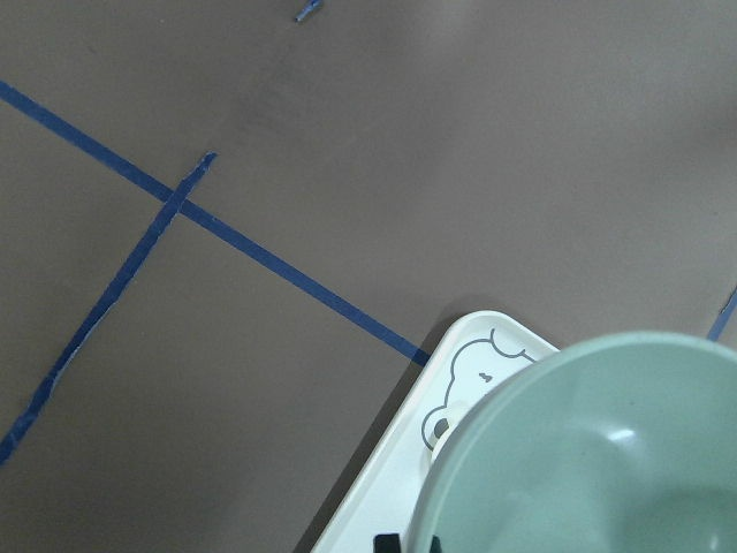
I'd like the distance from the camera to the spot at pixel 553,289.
15.9 in
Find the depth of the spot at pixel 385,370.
15.0 in
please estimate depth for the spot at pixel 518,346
15.7 in
